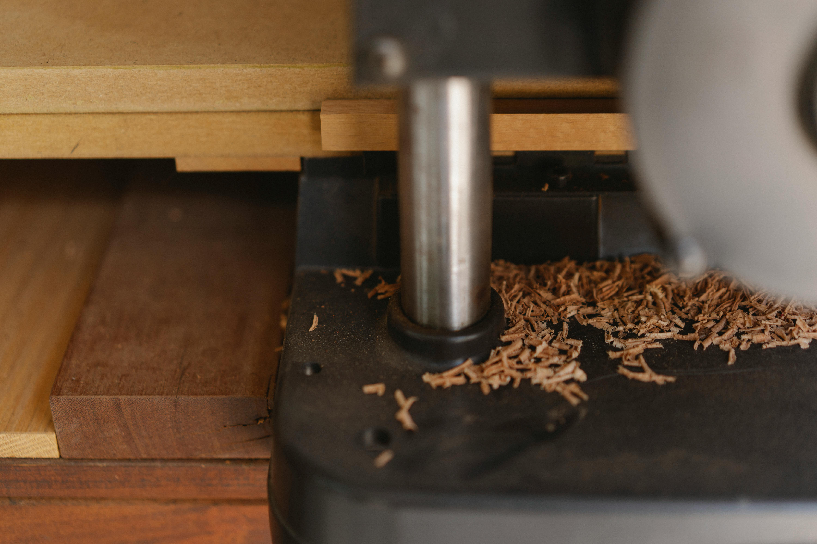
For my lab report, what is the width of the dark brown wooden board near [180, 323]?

It measures about 9.6 cm.

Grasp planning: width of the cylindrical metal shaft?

roughly 3.3 cm

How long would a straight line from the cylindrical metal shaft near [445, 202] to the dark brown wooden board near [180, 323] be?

Looks like 18.3 cm.

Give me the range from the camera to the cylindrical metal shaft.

Roughly 37.3 cm from the viewpoint.

